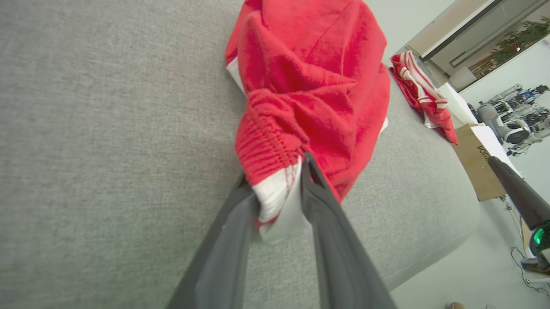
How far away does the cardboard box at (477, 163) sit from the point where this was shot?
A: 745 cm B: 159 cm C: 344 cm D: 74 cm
B

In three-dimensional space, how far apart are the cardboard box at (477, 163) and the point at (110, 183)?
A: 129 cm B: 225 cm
B

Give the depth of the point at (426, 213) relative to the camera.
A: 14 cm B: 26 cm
B

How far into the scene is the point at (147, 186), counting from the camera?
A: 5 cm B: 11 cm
B

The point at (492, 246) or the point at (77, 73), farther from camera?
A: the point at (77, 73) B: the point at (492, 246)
B

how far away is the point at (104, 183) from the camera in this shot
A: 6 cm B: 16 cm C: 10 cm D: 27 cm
C

